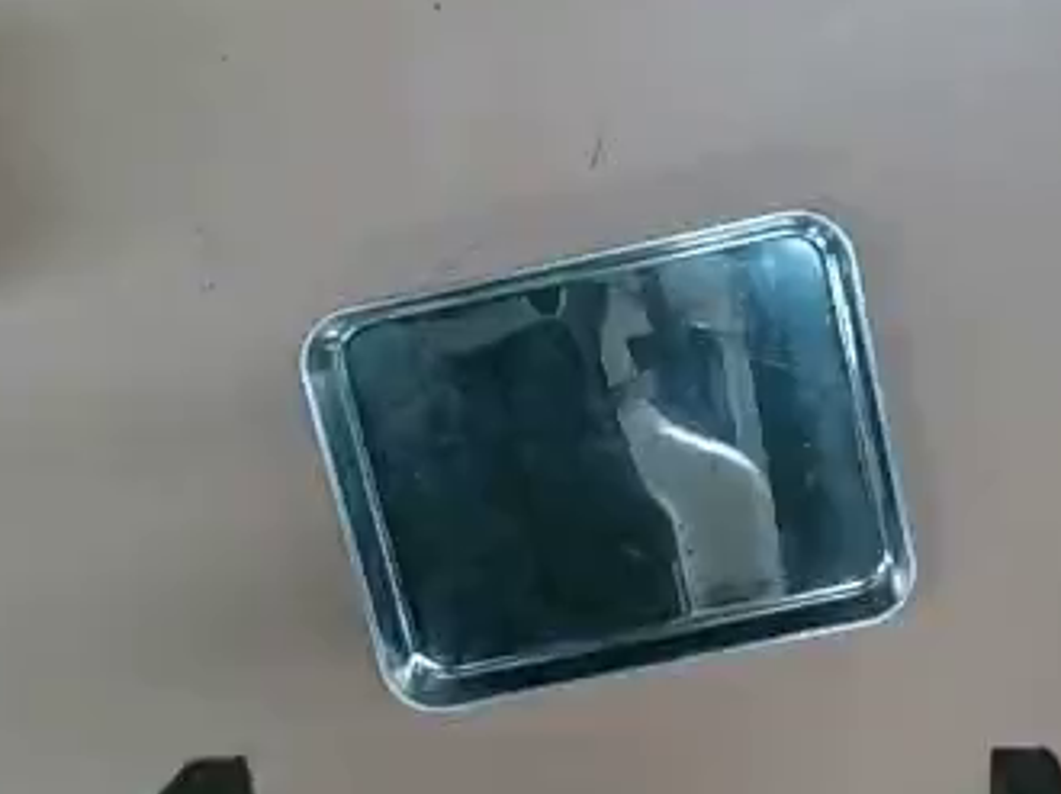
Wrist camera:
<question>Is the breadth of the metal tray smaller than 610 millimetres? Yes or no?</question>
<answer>Yes.</answer>
